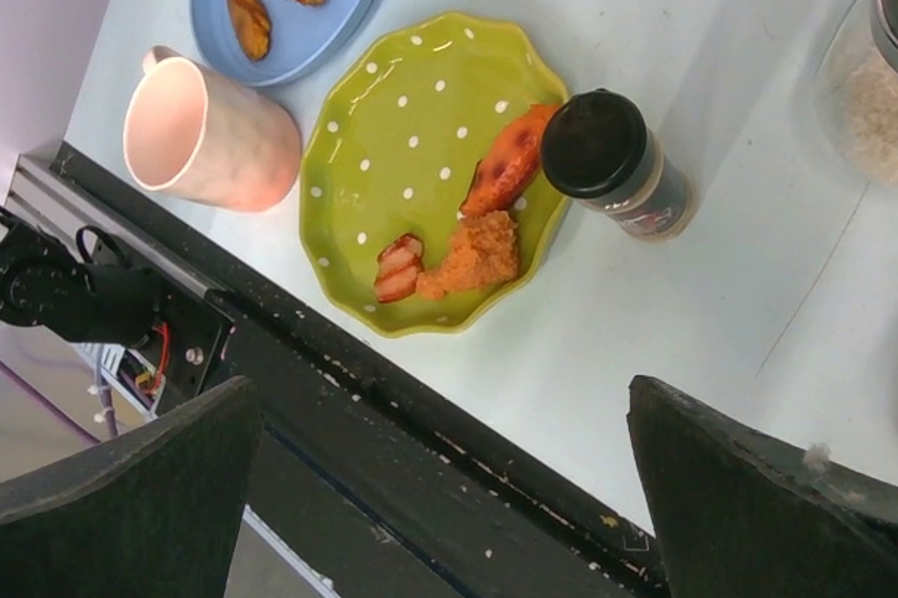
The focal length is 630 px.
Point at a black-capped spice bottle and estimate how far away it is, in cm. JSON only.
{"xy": [607, 167], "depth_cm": 23.1}
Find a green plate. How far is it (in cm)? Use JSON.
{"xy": [451, 74], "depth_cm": 38.6}
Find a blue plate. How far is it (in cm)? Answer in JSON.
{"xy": [314, 30], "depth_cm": 45.5}
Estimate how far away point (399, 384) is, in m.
0.417
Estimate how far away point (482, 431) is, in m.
0.375
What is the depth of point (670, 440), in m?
0.122
